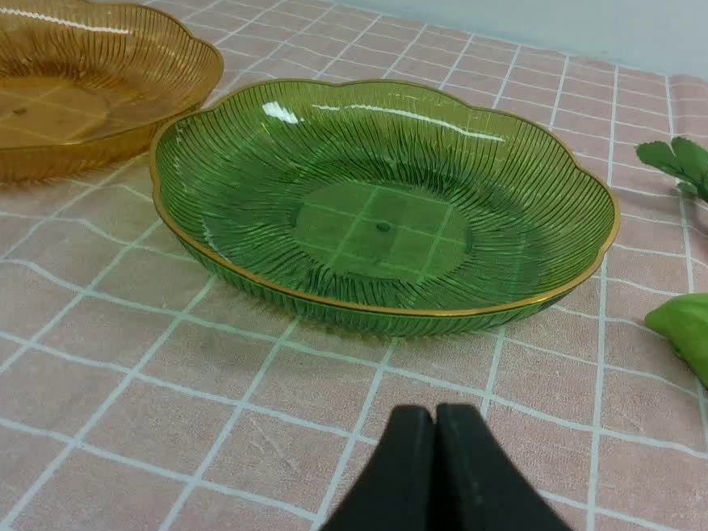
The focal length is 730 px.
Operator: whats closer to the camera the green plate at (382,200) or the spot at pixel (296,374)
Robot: the spot at pixel (296,374)
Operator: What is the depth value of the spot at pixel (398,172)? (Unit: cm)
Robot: 46.4 cm
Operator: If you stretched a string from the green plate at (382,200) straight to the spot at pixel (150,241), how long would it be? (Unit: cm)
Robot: 13.3 cm
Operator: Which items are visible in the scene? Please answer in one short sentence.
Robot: A green dish, an amber dish, a partly visible green object with leaf-like parts, another green object at the right edge, a checked tablecloth and dark gripper fingers are visible.
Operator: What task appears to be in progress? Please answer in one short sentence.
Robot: The gripper appears to be positioned for a tabletop manipulation task, although the exact task is not clear.
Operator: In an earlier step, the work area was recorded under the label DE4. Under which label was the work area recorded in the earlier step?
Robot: Label DE4.
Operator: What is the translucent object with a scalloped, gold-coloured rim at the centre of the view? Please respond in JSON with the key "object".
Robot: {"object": "green plate"}
